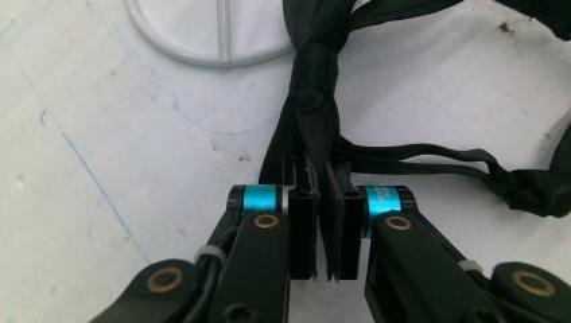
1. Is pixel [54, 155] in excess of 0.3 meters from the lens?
No.
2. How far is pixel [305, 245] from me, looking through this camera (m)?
About 0.078 meters.
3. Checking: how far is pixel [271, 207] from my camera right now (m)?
About 0.080 meters.
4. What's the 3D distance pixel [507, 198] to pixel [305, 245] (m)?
About 0.076 meters.
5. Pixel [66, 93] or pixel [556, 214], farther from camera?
Pixel [66, 93].
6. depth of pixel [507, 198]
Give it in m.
About 0.101 meters.
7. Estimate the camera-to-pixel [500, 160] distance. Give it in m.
About 0.105 meters.
